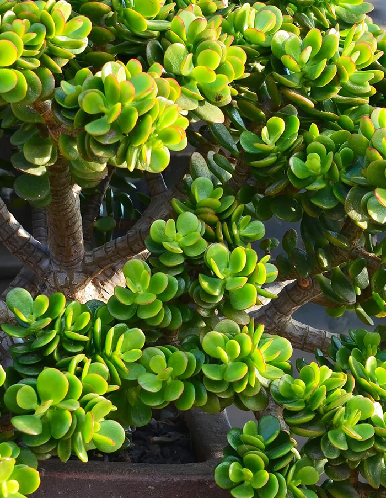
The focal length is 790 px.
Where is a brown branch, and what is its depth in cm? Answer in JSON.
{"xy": [134, 235], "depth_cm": 88.5}
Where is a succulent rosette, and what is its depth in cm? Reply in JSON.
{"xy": [64, 413], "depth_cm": 62.0}
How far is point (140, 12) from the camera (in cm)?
66.5
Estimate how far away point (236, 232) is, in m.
0.72
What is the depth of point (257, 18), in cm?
70.9
